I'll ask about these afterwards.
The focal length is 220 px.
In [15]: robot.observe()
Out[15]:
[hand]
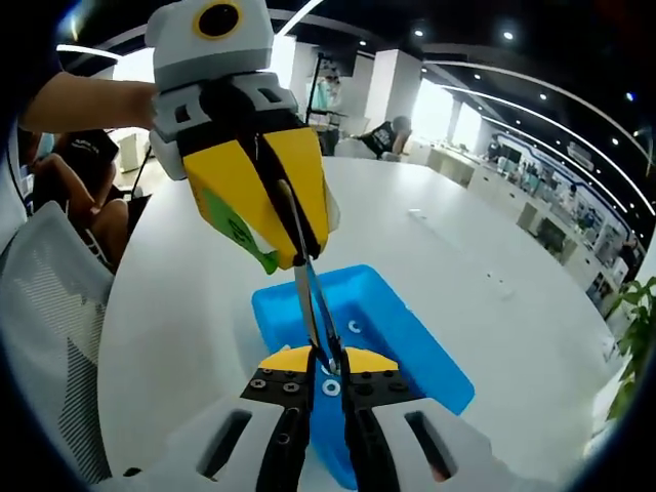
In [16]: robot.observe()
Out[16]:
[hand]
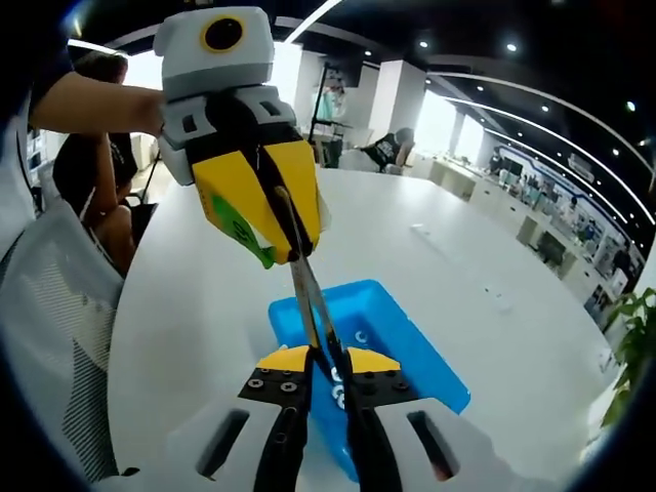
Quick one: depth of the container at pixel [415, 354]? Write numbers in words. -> eighteen centimetres
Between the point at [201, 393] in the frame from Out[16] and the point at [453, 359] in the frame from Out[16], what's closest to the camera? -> the point at [201, 393] in the frame from Out[16]
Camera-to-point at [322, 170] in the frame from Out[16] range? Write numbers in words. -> seventy-seven centimetres
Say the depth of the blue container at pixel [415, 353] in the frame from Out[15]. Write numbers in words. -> seventeen centimetres
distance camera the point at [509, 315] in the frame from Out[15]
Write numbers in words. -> twenty-five centimetres
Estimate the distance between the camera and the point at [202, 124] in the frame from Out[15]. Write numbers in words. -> seven centimetres
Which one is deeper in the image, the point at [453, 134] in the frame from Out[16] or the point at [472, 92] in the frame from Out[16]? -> the point at [453, 134] in the frame from Out[16]
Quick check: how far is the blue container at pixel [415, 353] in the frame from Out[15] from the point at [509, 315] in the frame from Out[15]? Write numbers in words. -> twenty-three centimetres
